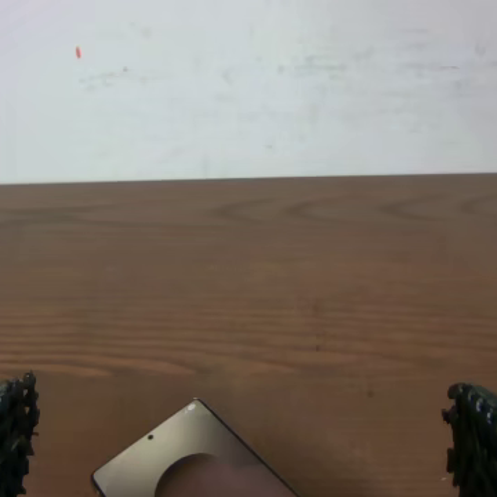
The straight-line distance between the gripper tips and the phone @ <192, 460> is 0.18 m.
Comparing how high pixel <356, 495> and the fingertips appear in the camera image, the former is lower.
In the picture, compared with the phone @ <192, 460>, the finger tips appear higher.
